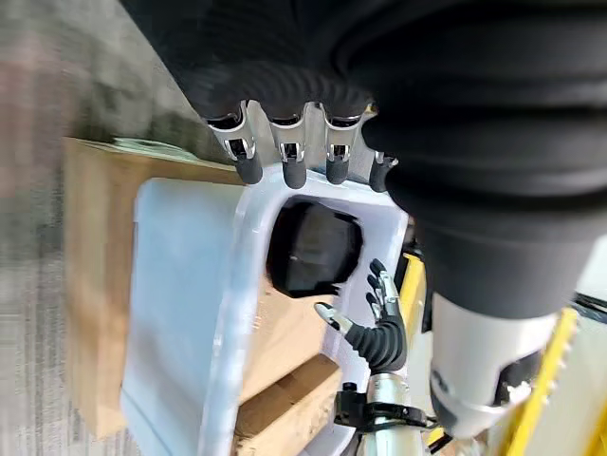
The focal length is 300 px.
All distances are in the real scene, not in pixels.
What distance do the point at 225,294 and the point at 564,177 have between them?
21.7cm

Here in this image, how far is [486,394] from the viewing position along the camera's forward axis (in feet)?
0.25

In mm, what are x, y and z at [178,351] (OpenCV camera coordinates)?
(-145, 116, 328)

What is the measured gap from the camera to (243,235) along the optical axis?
219 mm

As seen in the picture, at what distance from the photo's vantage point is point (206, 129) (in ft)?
1.98

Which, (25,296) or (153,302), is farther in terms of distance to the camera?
(25,296)

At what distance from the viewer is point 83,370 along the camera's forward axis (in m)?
0.47

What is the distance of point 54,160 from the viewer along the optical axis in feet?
1.44

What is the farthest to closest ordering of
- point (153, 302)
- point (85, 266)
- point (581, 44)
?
point (85, 266)
point (153, 302)
point (581, 44)

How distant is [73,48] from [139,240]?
29.6 centimetres

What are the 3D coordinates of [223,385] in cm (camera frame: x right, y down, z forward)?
(-7.2, 11.6, 24.7)

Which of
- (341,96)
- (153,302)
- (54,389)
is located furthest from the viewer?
(54,389)

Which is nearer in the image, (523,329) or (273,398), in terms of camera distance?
(523,329)

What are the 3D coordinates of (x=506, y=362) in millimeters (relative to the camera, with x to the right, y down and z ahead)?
(46, 27, 69)

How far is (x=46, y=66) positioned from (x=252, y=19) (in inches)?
20.82

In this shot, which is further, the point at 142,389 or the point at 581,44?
the point at 142,389

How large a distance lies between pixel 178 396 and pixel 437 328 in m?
0.34

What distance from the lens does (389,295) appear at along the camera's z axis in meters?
0.40

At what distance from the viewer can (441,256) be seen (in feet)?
0.21

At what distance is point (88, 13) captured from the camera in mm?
417

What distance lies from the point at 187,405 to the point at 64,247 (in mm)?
356

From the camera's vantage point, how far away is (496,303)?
0.06m

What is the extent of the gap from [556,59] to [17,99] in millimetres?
575
